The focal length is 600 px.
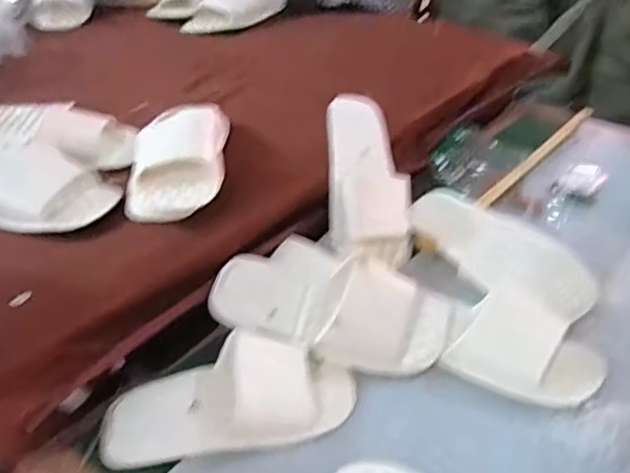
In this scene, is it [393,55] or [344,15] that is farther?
[344,15]

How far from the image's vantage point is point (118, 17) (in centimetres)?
121.4

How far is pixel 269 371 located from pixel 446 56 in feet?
2.42

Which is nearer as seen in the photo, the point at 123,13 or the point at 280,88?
the point at 280,88

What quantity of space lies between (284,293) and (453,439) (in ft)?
0.71

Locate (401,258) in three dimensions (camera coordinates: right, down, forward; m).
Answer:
(0.104, 0.027, 0.727)

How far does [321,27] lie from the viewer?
3.807 feet

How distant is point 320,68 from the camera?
100.6 cm

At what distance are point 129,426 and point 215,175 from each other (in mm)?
269

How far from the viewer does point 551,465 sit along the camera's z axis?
50.0cm

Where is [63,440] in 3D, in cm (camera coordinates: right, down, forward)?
(-23.2, 18.8, 55.3)

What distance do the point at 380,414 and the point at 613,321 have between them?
272mm

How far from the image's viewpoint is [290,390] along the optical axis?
0.55 metres

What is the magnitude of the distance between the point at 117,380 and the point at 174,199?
189 millimetres

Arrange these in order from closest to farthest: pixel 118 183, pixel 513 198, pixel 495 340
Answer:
1. pixel 495 340
2. pixel 118 183
3. pixel 513 198

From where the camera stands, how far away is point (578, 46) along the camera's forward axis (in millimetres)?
2081

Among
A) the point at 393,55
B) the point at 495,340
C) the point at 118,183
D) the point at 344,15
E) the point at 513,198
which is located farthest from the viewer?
the point at 344,15

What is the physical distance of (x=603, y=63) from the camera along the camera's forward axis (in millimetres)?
2054

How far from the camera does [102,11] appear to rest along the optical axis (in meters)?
1.21

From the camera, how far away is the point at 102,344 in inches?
20.84

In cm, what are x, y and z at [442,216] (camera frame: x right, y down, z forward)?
(15.6, -2.5, 73.2)

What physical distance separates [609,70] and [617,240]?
5.157 feet

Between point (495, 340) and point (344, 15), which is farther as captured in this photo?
point (344, 15)
